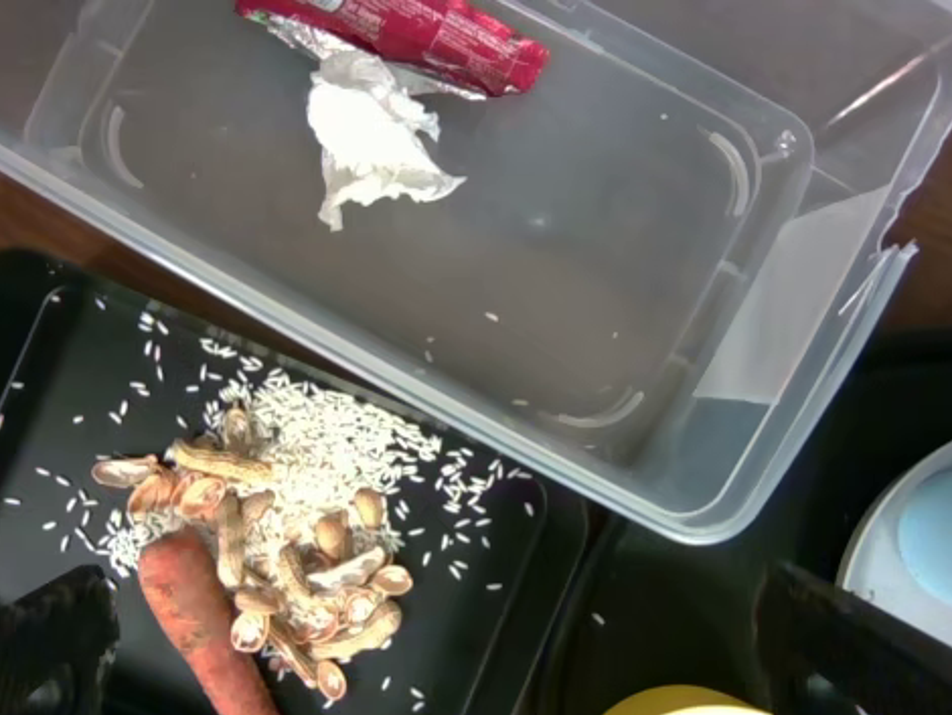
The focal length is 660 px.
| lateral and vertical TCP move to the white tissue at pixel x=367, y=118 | 28 millimeters left; 46 millimeters up |
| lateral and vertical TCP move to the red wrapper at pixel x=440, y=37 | 1 millimeter right; 75 millimeters up |
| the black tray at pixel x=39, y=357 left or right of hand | left |
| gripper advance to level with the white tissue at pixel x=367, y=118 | 205 millimeters |
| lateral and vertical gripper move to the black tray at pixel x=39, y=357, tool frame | 185 millimeters left; 58 millimeters down |
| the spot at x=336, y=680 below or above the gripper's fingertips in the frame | below |
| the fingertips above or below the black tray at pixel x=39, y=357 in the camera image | below |
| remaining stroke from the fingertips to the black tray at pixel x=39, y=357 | 203 millimeters |
